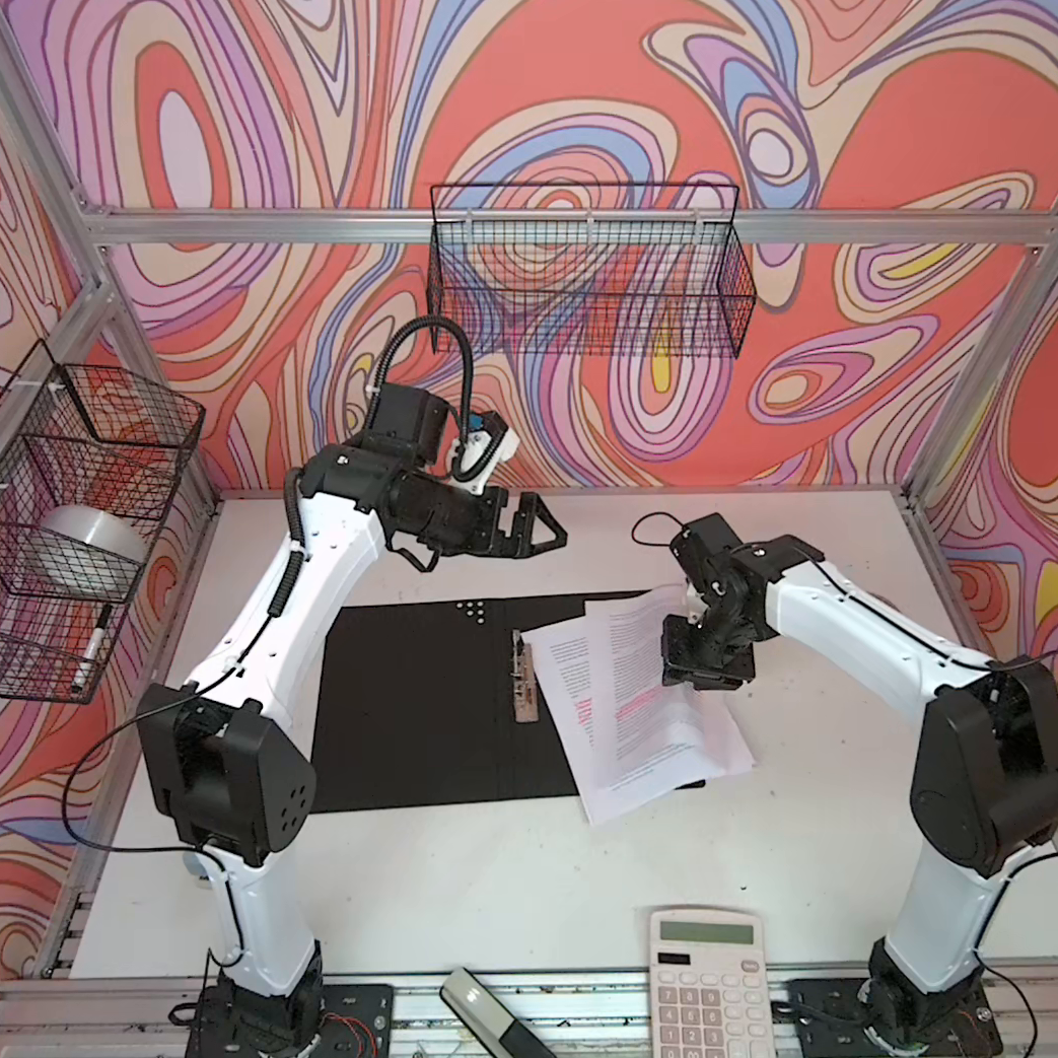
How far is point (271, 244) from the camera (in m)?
0.96
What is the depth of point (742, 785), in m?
0.91
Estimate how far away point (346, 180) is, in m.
0.91
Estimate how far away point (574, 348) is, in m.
1.10
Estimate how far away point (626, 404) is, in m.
1.16
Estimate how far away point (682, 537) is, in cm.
77.8
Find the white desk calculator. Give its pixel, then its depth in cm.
(711, 1009), 73.9 cm
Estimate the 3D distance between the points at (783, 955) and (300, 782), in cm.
56.8
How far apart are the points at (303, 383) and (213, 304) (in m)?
0.16
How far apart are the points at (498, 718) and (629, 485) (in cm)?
50.0
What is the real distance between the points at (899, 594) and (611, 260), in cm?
64.2
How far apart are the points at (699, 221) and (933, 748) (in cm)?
67.4
